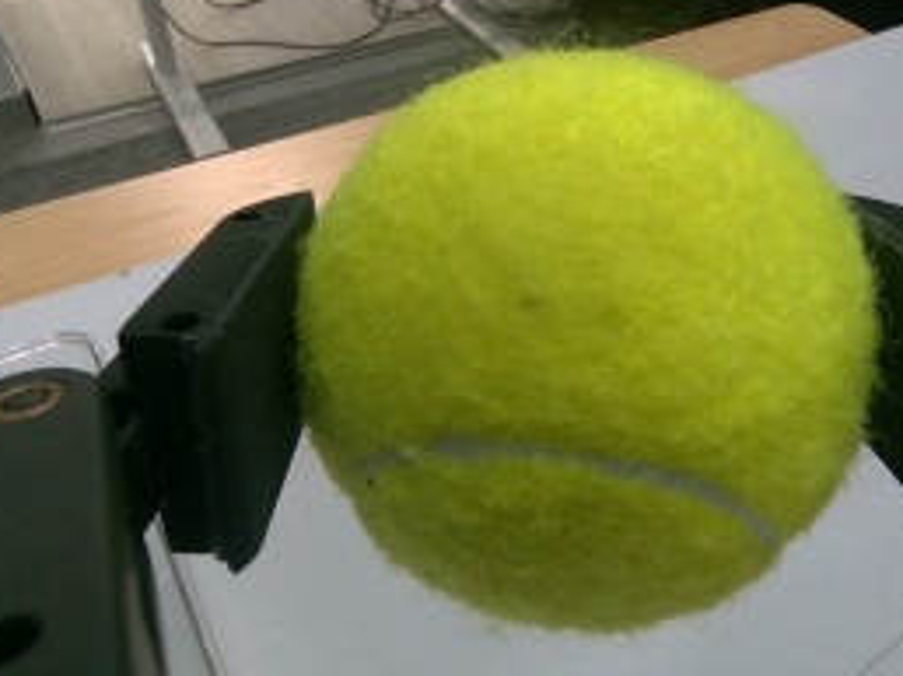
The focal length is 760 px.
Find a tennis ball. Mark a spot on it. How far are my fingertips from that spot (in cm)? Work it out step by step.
Where the fingertips would meet: at (554, 279), depth ≈ 10.8 cm
Tennis ball: at (586, 316), depth ≈ 5.9 cm
Ahead = object depth - fingertip depth = 5.9 - 10.8 = -4.9 cm
Right of the fingertips ≈ 0.0 cm
Down from the fingertips ≈ 0.5 cm
Straight-line distance = √(ahead² + right² + down²) = √((-4.9)² + 0.0² + 0.5²) = 4.9 cm
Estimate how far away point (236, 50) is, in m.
1.840
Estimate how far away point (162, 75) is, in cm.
165.1
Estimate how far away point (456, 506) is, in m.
0.063
